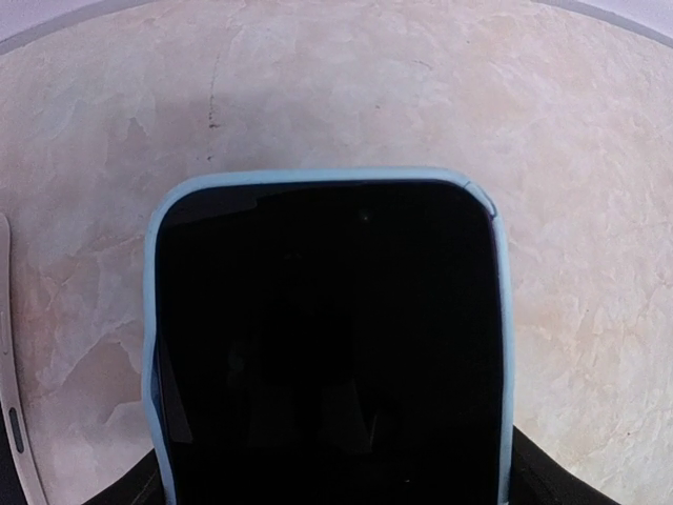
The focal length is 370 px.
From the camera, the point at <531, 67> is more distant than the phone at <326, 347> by 10.9 centimetres.
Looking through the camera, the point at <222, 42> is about 15.5 centimetres away.
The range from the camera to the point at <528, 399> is 13.8 centimetres.
